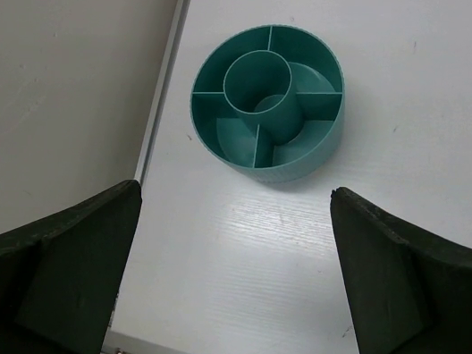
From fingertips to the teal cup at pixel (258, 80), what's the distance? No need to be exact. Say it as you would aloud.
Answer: Nine inches
